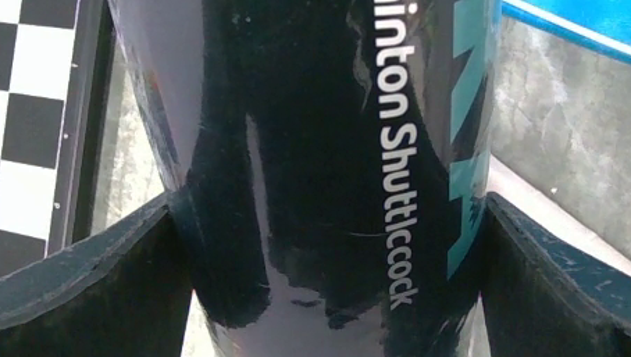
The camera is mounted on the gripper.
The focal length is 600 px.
The distance from the camera to the spot at 242,171 is 10 centimetres.
Comparing the spot at 61,160 with the spot at 288,77, the object at greater depth is the spot at 61,160.
Comparing how far the spot at 491,299 and the spot at 630,216 are from the camera, the farther is the spot at 630,216.
The spot at 477,209 lies at roughly 12 centimetres from the camera.
From the lens, the spot at 341,228 is about 10 centimetres away.
Going straight from the spot at 630,216 to the spot at 477,209 covers 16 centimetres.
